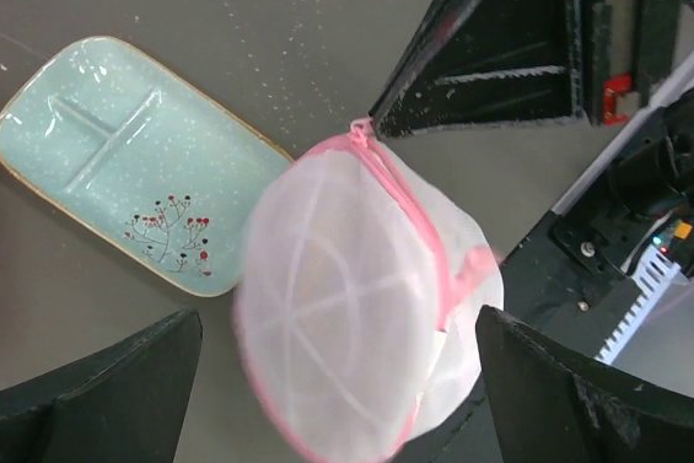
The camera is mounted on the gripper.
[request] Say whether the laundry bag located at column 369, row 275 is left of the gripper. Answer yes or no.
[reply] No.
[request] Looking at the image, how far left or right of the fingertips is the tray located at column 107, row 134? Roughly is fine.
[reply] Left 178 millimetres.
[request] Along the approach direction, how far must the gripper still advance to reach the tray located at column 107, row 134? Roughly is fine.
[reply] 229 millimetres.
[request] Would the gripper still be short of the laundry bag after advancing 130 millimetres in the direction it points? Answer yes or no.
[reply] No.
